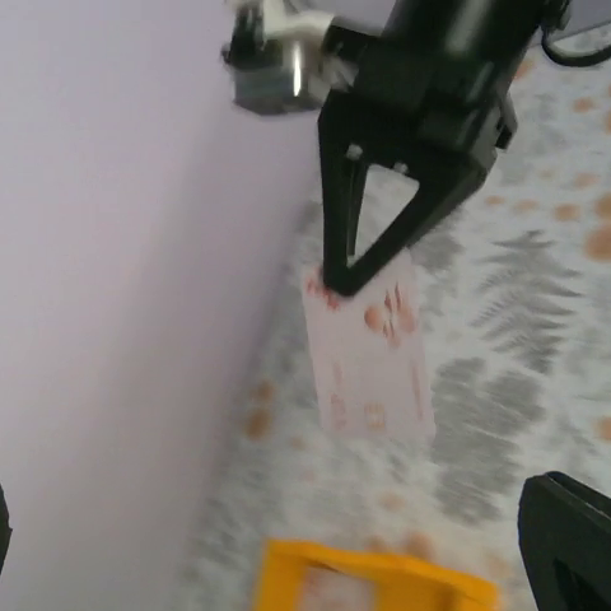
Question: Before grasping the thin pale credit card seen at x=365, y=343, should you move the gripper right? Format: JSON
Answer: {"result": true}

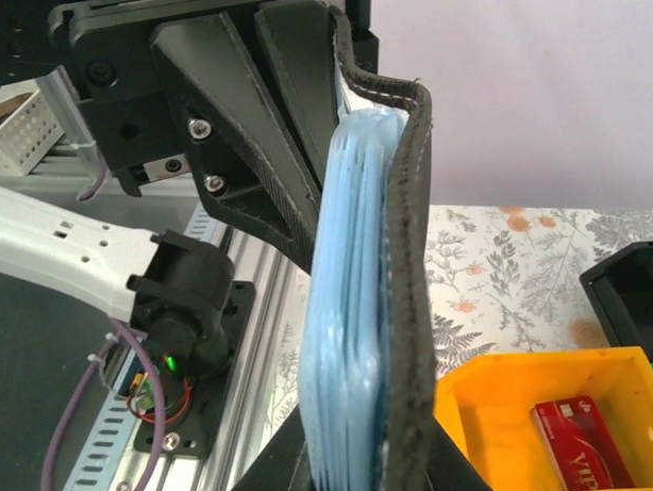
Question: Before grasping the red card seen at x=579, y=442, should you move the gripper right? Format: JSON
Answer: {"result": true}

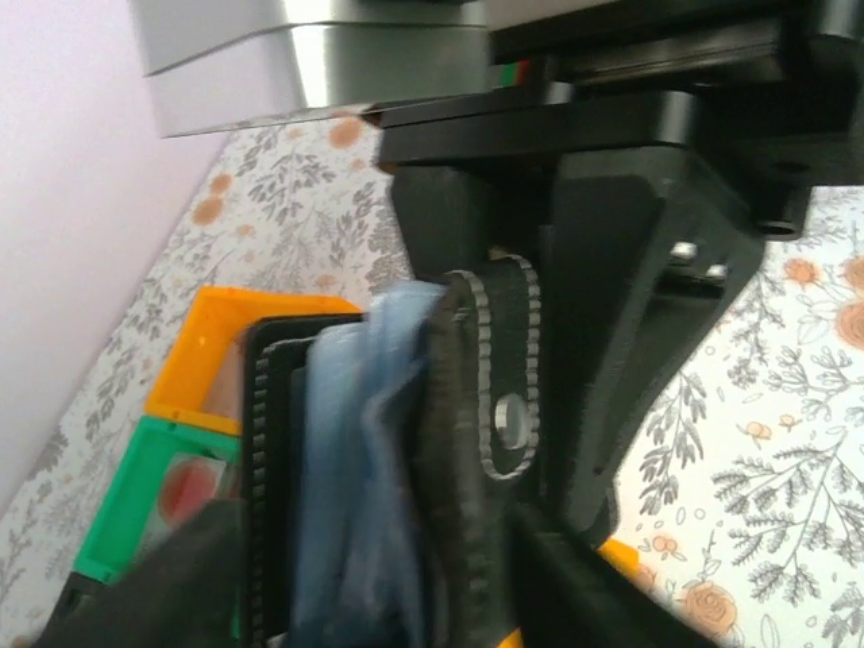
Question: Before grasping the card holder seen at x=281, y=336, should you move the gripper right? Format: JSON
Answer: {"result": false}

